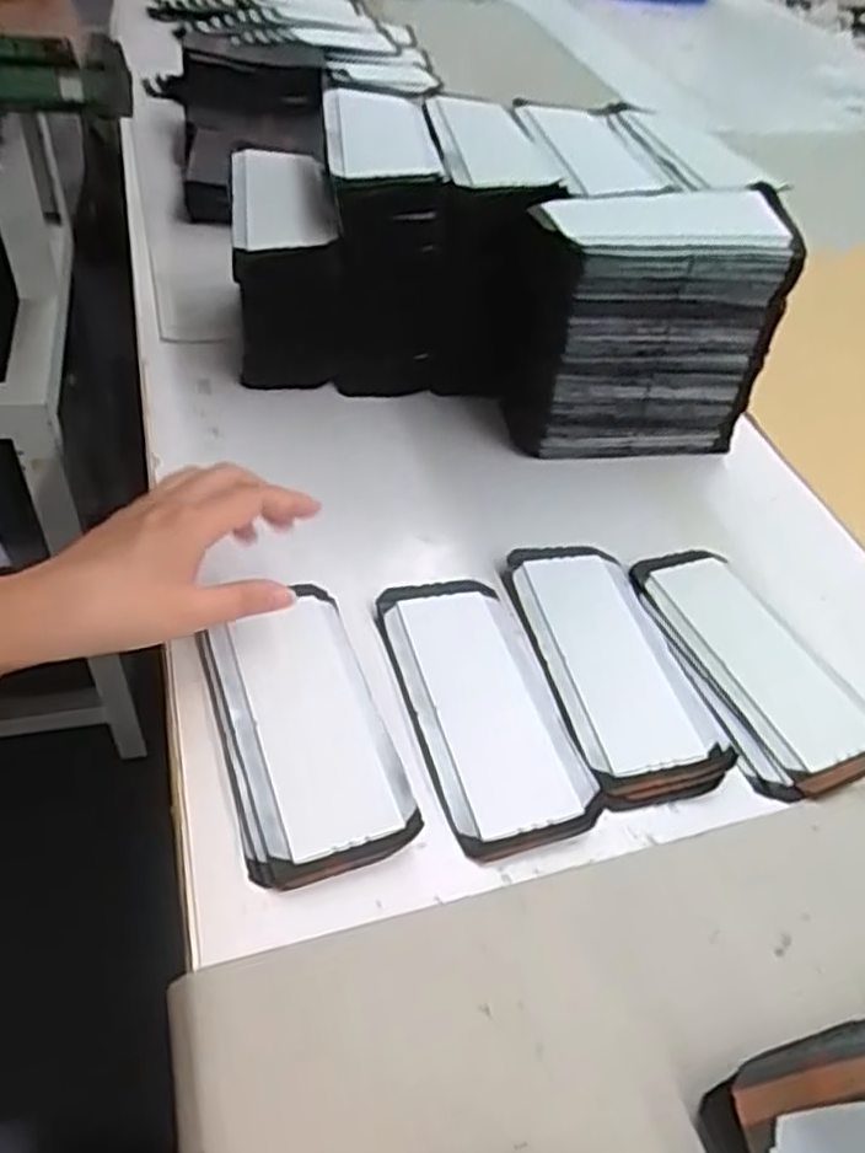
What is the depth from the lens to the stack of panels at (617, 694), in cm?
46.8
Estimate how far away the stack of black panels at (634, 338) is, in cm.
57.6
